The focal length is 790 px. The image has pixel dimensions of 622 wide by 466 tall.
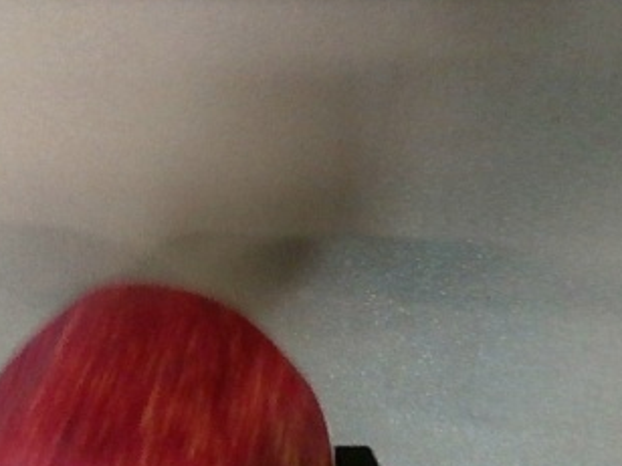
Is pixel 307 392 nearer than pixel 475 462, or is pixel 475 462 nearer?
pixel 307 392

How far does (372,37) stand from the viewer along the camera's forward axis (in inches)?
5.22

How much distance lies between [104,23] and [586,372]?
0.394 ft

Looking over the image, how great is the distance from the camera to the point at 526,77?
0.444 feet

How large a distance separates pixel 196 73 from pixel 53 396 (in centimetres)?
6.1

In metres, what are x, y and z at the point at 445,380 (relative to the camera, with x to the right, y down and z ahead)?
(0.028, 0.032, 0.178)

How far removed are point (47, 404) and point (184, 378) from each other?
2.1 centimetres

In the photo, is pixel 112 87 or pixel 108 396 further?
pixel 112 87

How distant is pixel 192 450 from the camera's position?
0.11 m

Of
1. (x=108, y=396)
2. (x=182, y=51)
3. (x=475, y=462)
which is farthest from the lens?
(x=475, y=462)

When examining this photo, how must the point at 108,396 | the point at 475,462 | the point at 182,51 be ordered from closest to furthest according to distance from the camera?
1. the point at 108,396
2. the point at 182,51
3. the point at 475,462

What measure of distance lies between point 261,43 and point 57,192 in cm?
5.5

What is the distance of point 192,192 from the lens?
0.15 meters

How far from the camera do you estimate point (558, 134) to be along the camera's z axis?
5.56 inches

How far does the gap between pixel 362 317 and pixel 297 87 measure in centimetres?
5.5

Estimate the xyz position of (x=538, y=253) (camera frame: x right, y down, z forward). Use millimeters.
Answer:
(42, 3, 157)

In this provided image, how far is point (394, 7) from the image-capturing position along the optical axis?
129 mm

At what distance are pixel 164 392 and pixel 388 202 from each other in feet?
0.19

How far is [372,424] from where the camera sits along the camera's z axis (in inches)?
7.45

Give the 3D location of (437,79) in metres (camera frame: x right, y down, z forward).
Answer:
(0.021, -0.026, 0.137)

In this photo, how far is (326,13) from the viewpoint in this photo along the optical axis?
131mm

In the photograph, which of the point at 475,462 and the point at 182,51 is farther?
the point at 475,462

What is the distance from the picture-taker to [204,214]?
15.7cm
